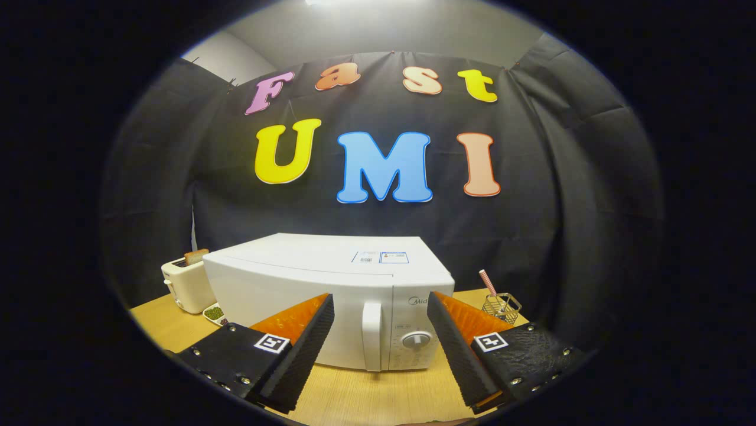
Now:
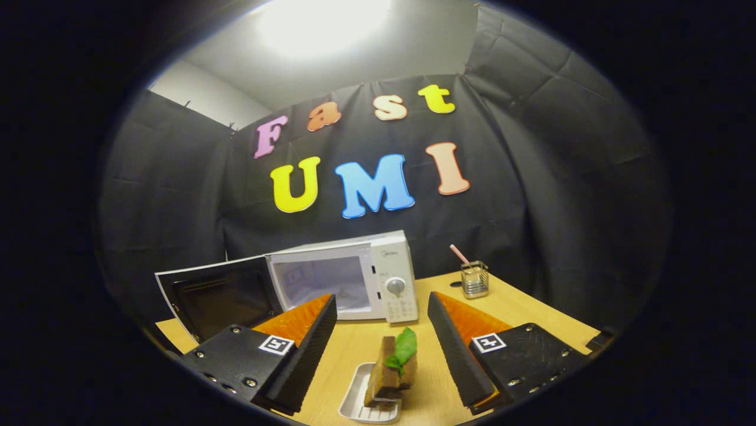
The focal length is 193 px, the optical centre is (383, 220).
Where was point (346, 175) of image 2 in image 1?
[351, 147]
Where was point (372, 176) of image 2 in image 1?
[385, 154]
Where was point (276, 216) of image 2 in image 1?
[253, 187]
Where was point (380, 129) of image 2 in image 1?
[405, 102]
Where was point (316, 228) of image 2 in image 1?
[300, 209]
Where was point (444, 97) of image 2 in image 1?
[487, 85]
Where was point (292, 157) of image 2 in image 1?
[288, 117]
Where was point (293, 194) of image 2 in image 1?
[278, 161]
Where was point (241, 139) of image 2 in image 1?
[237, 95]
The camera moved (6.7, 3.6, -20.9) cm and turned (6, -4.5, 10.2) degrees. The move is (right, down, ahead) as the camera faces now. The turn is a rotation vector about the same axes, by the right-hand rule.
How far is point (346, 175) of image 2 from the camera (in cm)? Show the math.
Match in image 1: (351, 147)
Lens distortion: too large to triangulate
Depth ≈ 90.9 cm
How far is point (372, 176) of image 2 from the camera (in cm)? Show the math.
Match in image 1: (385, 154)
Lens distortion: too large to triangulate
Depth ≈ 88.8 cm
